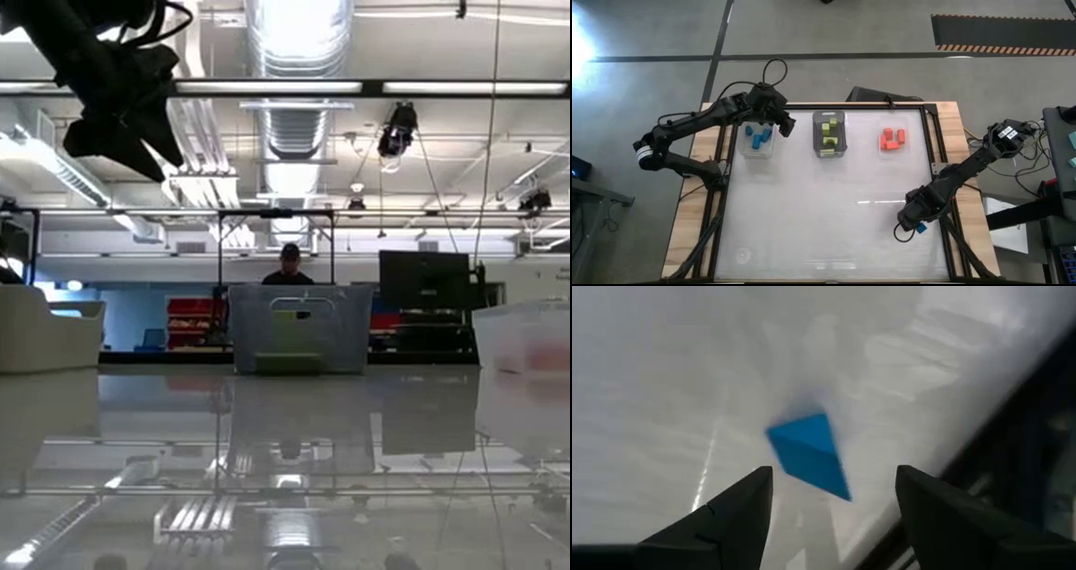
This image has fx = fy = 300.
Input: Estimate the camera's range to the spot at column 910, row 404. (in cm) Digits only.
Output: 14
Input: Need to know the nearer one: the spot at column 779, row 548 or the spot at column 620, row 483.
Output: spot at column 620, row 483
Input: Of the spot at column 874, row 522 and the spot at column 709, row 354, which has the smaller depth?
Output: spot at column 709, row 354
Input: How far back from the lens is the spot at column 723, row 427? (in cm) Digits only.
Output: 13
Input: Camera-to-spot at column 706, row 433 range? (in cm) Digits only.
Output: 13
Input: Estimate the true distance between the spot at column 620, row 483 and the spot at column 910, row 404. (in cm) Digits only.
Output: 15
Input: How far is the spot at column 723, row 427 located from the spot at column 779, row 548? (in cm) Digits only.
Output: 10
